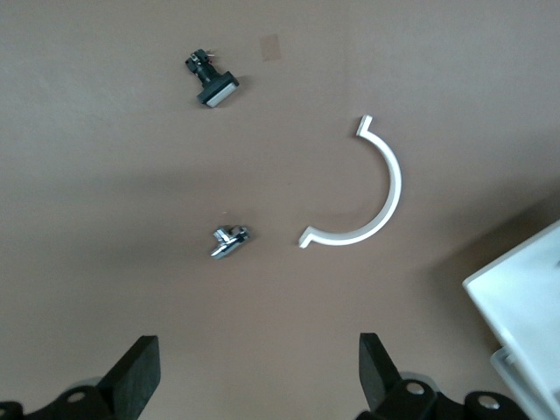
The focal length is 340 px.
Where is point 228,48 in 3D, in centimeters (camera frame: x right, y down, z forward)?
(-6.8, -20.8, 42.5)

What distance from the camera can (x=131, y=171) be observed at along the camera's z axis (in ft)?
1.539

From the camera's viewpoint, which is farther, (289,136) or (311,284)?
(311,284)

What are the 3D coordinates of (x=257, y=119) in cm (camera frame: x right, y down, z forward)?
(-3.3, -12.5, 44.9)

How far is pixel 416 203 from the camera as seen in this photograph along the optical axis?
1.562 ft

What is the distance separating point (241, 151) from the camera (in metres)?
0.461

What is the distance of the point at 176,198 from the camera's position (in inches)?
18.86

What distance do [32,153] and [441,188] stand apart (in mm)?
568

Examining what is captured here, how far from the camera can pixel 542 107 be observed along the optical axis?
438mm

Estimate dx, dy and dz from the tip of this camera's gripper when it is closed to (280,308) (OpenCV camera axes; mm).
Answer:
(7, 84, 360)

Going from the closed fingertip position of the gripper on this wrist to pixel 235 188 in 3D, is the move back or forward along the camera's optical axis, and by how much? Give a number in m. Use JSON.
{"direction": "forward", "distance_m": 0.310}

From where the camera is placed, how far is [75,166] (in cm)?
46.8

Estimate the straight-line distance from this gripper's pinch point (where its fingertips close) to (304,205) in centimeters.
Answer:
32.6

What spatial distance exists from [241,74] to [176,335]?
40.5 cm

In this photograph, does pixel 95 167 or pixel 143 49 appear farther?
pixel 95 167

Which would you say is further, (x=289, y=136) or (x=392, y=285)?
(x=392, y=285)

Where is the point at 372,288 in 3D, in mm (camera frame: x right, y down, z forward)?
(136, 113, 513)

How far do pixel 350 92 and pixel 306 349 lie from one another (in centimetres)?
39.3

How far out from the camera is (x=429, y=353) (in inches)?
21.35

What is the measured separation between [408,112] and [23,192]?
54.6 cm

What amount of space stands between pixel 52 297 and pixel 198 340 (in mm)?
237

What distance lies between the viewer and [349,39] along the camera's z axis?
1.380 feet

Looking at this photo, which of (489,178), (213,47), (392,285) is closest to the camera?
(213,47)

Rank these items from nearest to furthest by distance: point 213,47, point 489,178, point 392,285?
point 213,47, point 489,178, point 392,285

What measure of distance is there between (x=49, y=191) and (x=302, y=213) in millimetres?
361

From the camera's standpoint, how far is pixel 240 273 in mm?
509

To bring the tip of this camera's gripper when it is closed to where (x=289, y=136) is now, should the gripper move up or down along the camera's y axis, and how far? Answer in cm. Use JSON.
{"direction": "up", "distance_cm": 16.5}
